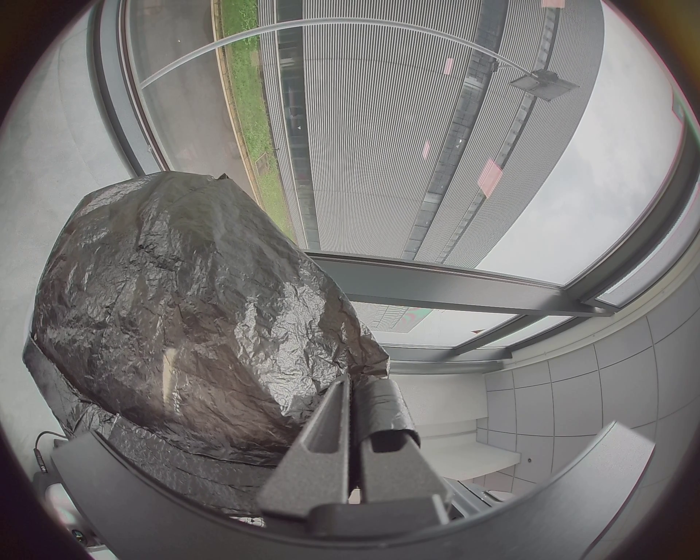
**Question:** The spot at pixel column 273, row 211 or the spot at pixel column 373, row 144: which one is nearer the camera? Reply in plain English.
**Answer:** The spot at pixel column 373, row 144, it seems.

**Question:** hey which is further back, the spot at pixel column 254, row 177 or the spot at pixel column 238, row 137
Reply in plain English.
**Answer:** The farther one is the spot at pixel column 254, row 177.

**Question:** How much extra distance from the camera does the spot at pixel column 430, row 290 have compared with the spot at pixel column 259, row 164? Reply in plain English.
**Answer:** I'd say 303 mm.

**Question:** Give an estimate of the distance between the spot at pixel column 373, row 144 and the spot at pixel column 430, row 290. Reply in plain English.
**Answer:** roughly 590 mm

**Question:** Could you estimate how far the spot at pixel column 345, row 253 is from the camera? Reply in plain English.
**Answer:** Roughly 749 mm.

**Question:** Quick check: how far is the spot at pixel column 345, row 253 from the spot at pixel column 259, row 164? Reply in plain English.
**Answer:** Straight line: 439 mm.

